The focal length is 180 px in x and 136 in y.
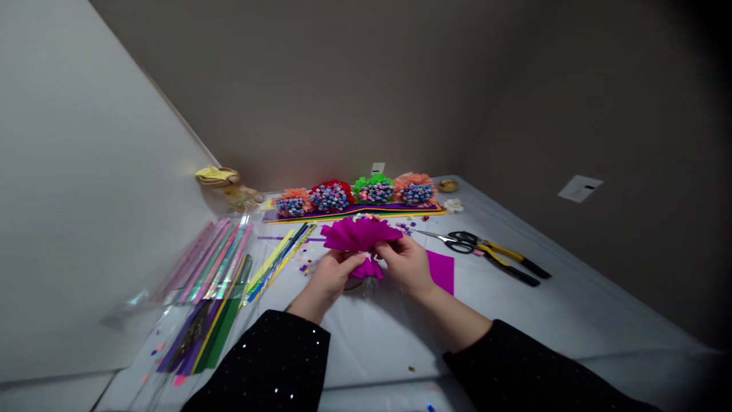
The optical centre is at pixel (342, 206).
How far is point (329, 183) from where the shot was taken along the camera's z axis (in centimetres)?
49.4

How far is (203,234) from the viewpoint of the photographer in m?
0.47

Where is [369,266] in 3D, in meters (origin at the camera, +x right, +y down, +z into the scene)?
(0.043, 0.128, 0.287)

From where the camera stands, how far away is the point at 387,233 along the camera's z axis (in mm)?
265

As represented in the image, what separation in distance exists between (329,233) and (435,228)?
301 millimetres

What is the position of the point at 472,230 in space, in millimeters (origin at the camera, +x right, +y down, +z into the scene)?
(310, 76, 431)

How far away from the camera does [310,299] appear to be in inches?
10.37

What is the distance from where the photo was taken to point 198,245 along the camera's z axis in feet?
1.45

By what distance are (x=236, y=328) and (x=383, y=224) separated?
0.34 metres

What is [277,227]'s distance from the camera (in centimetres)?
49.0

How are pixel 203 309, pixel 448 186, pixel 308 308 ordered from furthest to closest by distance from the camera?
pixel 448 186
pixel 203 309
pixel 308 308

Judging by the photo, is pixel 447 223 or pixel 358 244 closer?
pixel 358 244

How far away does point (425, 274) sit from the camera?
0.26 meters

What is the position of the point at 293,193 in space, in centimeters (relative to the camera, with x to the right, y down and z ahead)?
(-13.4, -4.7, 49.2)

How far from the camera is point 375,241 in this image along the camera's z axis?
0.888 feet

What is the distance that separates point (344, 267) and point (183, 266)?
0.38 metres

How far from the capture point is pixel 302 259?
40.8 centimetres

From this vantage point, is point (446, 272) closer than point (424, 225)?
Yes

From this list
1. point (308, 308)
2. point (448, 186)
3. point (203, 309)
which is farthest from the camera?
point (448, 186)

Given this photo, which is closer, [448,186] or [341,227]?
[341,227]

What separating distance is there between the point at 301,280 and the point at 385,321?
0.588ft

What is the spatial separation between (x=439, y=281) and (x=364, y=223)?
0.742ft

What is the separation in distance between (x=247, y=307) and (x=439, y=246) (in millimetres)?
421
